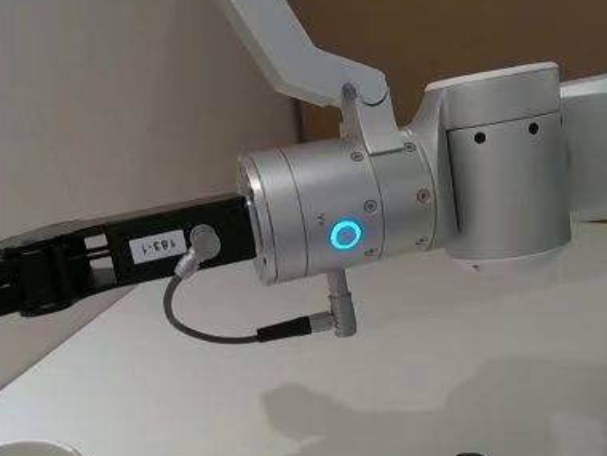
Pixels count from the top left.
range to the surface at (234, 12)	26 cm.
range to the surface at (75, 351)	58 cm.
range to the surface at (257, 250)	26 cm.
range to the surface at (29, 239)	22 cm.
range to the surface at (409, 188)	26 cm.
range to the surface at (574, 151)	28 cm.
